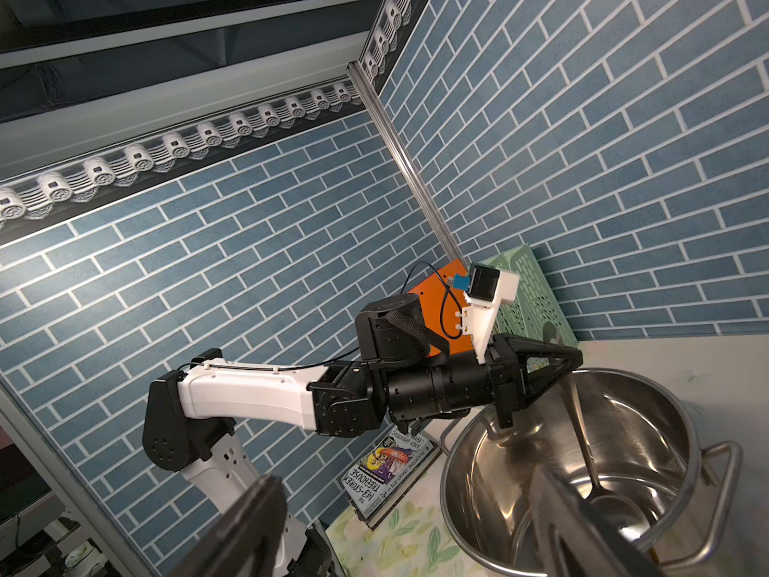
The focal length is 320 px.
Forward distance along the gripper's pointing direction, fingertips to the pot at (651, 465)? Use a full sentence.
Moving straight along its axis, the tool tip reaches the level of the pot at (651, 465) after 20.5 centimetres.

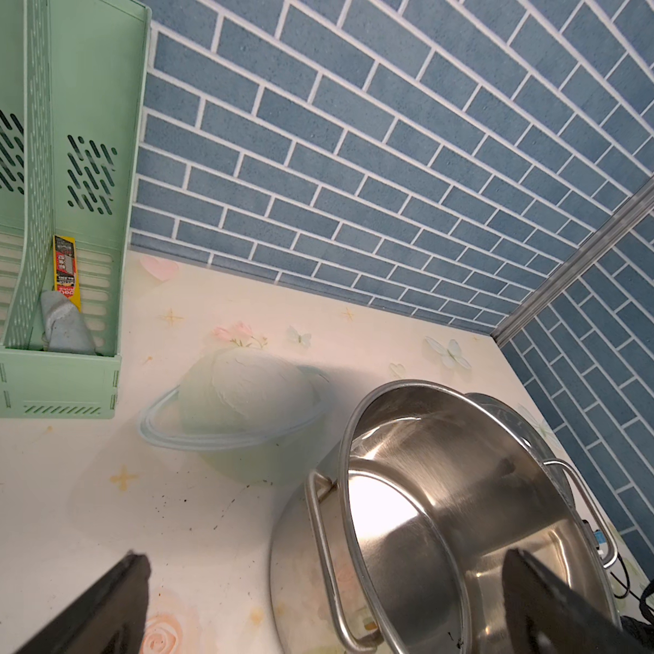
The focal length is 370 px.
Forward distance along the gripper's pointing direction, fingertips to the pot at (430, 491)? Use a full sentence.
Moving straight along its axis, the tool tip reaches the level of the pot at (430, 491) after 26.1 centimetres.

